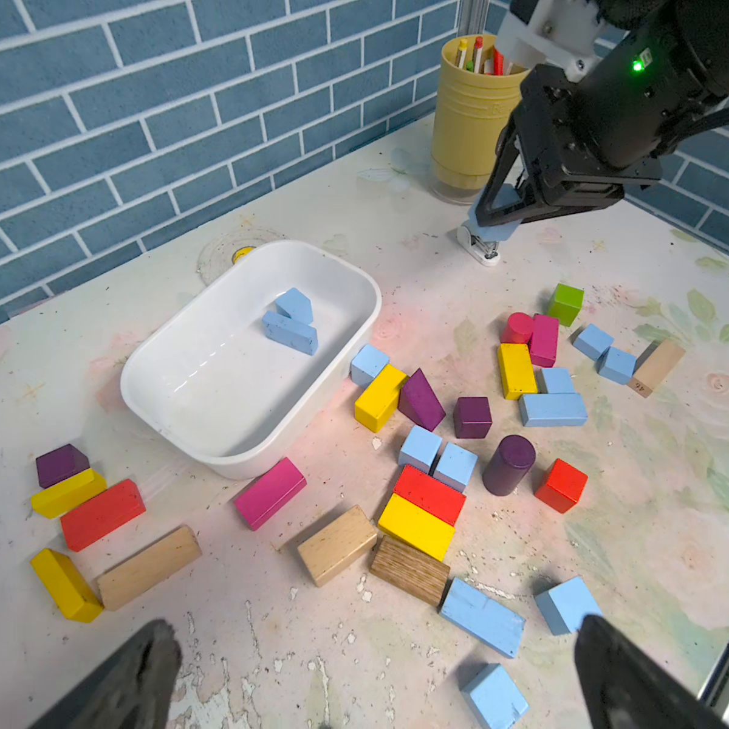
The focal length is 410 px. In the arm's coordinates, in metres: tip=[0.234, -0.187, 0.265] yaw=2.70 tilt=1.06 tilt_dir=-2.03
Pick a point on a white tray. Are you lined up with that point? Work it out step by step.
White tray: at (237, 463)
Spot straight below the gripper: (365, 665)
Offset right in the image ≈ -0.102 m
Offset up in the image ≈ 0.124 m
Image right, in the arm's axes = (cos(yaw), sin(yaw)) = (cos(2.70), sin(2.70)) = (-0.904, 0.427)
Image up, in the arm's axes = (-sin(yaw), cos(yaw)) = (-0.427, -0.904)
Move = offset right · image right + offset up · image up = -0.102 · (-0.904, 0.427) + 0.124 · (-0.427, -0.904) = (0.039, -0.156) m
Target = tip + move = (0.234, -0.187) + (0.039, -0.156) = (0.273, -0.343) m
Length of the move = √(0.039² + (-0.156)²) = 0.161 m
Lined up (within 0.02 m)? 0.161 ≥ 0.02, so no
